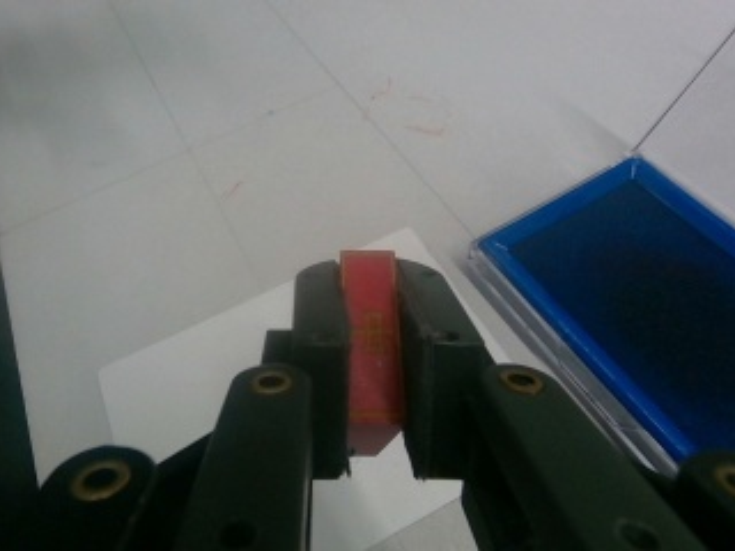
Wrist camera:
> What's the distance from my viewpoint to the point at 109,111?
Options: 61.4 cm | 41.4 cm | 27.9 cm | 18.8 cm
27.9 cm
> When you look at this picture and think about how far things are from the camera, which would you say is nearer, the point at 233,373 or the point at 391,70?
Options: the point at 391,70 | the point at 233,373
the point at 233,373
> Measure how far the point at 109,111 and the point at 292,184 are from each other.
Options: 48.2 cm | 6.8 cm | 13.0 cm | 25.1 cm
13.0 cm
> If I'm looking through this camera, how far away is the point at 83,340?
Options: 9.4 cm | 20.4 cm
20.4 cm
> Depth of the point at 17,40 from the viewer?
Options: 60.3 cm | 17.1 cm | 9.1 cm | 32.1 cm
32.1 cm
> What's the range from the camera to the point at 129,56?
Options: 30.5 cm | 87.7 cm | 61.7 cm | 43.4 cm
30.5 cm
